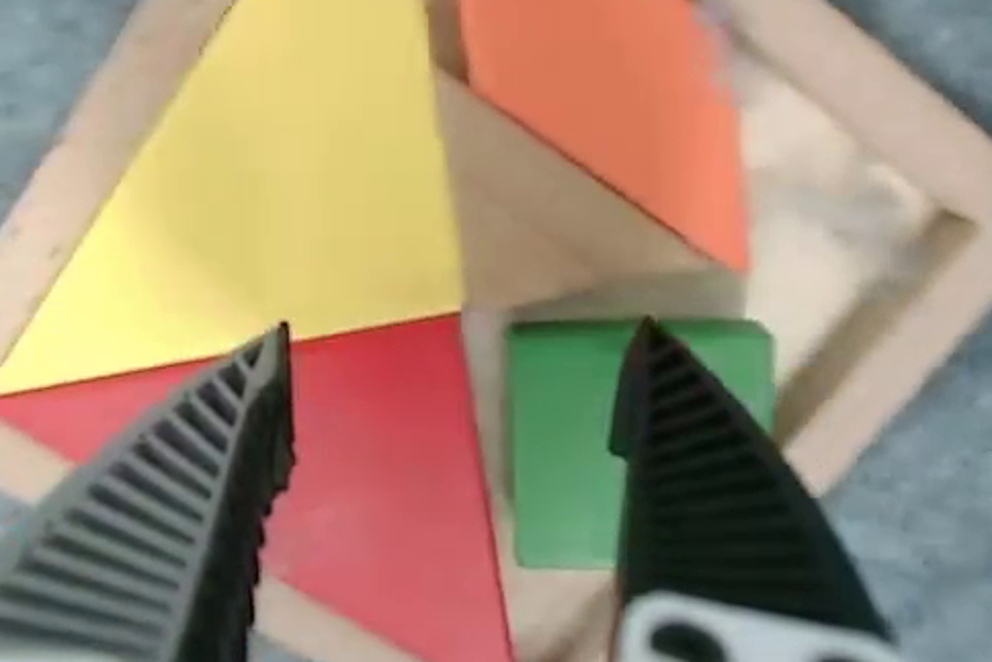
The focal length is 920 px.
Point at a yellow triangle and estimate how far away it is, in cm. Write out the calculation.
Location: (283, 193)
Edges: (185, 86), (458, 261)
Size in the image = sqrt((458 - 185)^2 + (261 - 86)^2) = 324 px
True size ≈ 4.4 cm
Depth = focal length * true size / size in the image = 920 * 4.4 / 324 = 12.5 cm
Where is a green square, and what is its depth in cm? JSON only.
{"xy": [566, 363], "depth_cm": 13.2}
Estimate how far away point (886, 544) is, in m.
0.155
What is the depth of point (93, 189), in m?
0.125
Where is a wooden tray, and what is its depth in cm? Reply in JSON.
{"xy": [868, 312], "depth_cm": 13.7}
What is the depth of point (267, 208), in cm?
12.6
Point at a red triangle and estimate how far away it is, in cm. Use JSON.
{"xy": [380, 531], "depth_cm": 14.2}
